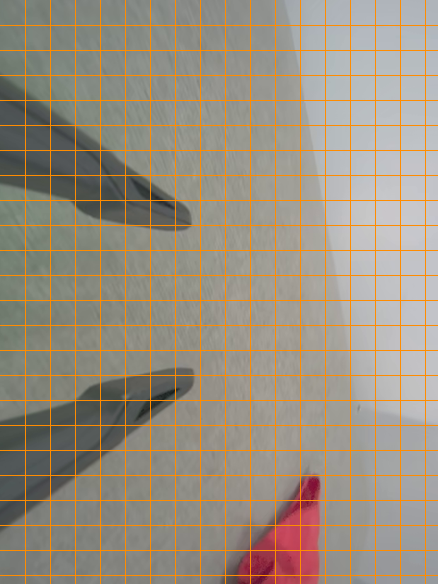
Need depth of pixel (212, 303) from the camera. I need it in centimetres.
23 centimetres.
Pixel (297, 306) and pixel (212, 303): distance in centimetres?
11 centimetres.
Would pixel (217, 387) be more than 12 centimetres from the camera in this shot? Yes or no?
Yes.
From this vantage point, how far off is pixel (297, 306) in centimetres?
31 centimetres.
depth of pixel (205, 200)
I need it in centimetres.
22 centimetres.
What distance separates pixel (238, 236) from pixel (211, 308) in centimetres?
6 centimetres.
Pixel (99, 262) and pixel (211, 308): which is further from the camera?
Pixel (211, 308).
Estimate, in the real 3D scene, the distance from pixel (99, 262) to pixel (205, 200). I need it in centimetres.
8 centimetres.
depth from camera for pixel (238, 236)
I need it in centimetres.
24 centimetres.
